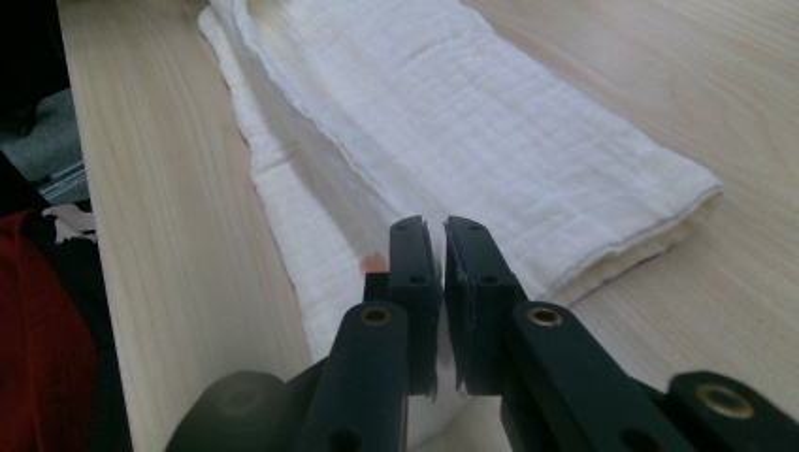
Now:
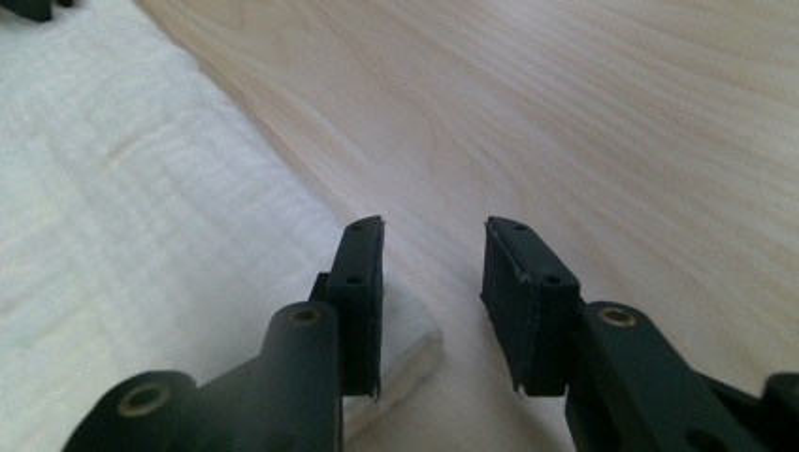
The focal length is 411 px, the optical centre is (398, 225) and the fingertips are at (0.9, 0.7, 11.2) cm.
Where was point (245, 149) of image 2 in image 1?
[527, 59]
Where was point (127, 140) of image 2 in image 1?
[424, 46]
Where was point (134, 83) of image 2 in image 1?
[420, 10]
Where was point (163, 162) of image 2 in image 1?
[459, 62]
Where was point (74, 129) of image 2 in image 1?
[374, 38]
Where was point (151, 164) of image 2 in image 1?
[448, 64]
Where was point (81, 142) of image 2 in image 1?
[383, 47]
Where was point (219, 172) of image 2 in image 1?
[507, 73]
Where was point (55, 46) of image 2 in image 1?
out of view
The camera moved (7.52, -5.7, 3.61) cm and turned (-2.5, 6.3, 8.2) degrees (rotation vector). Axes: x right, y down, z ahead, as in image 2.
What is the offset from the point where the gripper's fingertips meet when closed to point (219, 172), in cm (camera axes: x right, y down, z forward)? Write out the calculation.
In image 1: (507, 73)
Lens distortion: small
With the camera's turn undone = (507, 73) rotated by (2.5, -6.3, -8.2) degrees = (438, 45)
Parallax in x = 438 − 219 = 219 px
Pixels from centre = 438 − 398 = 40 px
Depth = (focal length × move right − pixels from centre × move ahead) / parallax = (411 × 7.52 − 40 × 3.61) / 219 = (3090.72 − 144.4) / 219 = 2946.32 / 219 = 13.5 cm
Right of the camera = (x − centre x) × depth / focal length = (219 − 398) × 13.5 / 411 = -5.9 cm
Down from the camera = (y − centre y) × depth / focal length = (172 − 225) × 13.5 / 411 = -1.7 cm
Offset = (right, down, depth) − fingertips = (-5.9, -1.7, 13.5) − (0.9, 0.7, 11.2) = (-6.8, -2.4, 2.3) cm
Between the fingers? no
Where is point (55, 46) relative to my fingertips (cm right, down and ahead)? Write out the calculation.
In image 1: out of view, so can't triangulate
Depth ≈ 19.7 cm
Right of the camera ≈ -16.6 cm
Down from the camera ≈ -8.7 cm
Offset = (right, down, depth) − fingertips = (-16.6, -8.7, 19.7) − (0.9, 0.7, 11.2) = (-17.5, -9.4, 8.5) cm
Between the fingers? no
